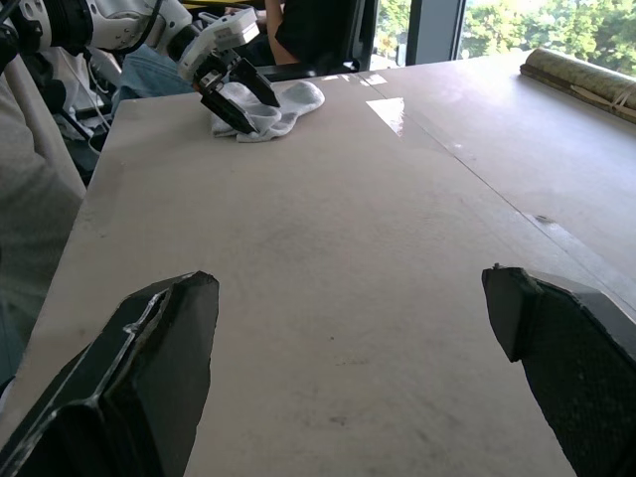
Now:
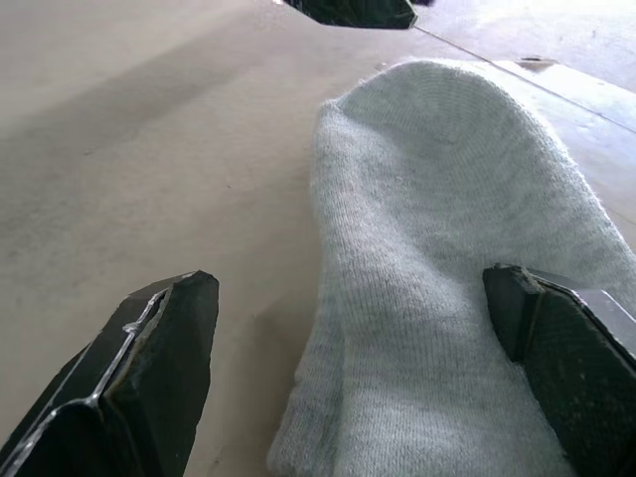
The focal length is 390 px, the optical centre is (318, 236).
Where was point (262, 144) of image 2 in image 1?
[394, 222]
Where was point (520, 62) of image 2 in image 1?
[536, 216]
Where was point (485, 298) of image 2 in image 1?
[482, 301]
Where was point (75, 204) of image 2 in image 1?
[299, 224]
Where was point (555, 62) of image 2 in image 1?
[553, 221]
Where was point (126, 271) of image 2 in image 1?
[327, 258]
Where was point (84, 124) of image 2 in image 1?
[301, 187]
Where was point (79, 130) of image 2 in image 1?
[299, 189]
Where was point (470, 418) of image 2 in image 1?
[465, 331]
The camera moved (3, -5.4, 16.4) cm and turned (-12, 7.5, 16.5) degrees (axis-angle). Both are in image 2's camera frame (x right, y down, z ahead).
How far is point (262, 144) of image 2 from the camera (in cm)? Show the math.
In image 1: (394, 222)
Lens distortion: small
With the camera's turn undone = (394, 222) rotated by (12, -7.5, -16.5) degrees = (325, 126)
Shift in x = 325 - 262 = 63 px
Pixels from centre = 325 - 318 = 7 px
Depth = (focal length · move right - pixels from centre · move ahead) / shift = (390 · 3 - 7 · 16.4) / 63 = (1170 - 114.8) / 63 = 1055.2 / 63 = 16.7 cm
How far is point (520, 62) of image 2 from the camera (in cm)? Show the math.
In image 1: (536, 216)
Lens distortion: small
With the camera's turn undone = (536, 216) rotated by (12, -7.5, -16.5) degrees = (457, 83)
Shift in x = 457 - 520 = -63 px
Pixels from centre = 457 - 318 = 139 px
Depth = (focal length · move right - pixels from centre · move ahead) / shift = (390 · 3 - 139 · 16.4) / (-63) = (1170 - 2279.6) / (-63) = -1109.6 / (-63) = 17.6 cm
